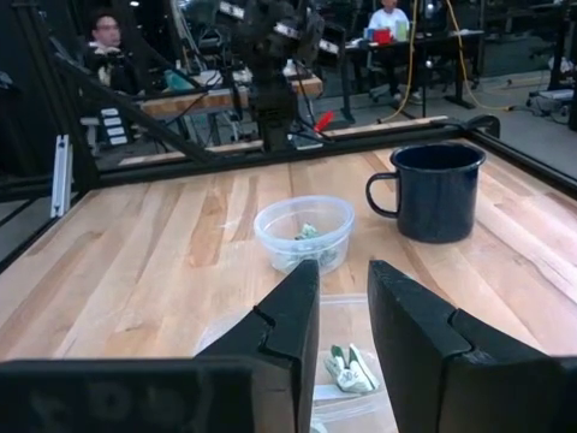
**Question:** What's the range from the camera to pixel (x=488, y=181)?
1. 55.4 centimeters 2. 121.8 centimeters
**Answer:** 1

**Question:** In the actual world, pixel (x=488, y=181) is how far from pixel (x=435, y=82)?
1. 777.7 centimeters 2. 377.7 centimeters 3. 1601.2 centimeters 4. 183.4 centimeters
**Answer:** 2

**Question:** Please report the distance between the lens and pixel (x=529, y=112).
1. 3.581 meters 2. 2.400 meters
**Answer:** 1

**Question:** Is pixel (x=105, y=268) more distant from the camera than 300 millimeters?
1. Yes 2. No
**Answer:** 1

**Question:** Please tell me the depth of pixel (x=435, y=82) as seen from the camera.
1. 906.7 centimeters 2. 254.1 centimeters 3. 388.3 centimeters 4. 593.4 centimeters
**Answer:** 3

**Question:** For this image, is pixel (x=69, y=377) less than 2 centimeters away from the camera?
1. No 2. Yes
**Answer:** 1

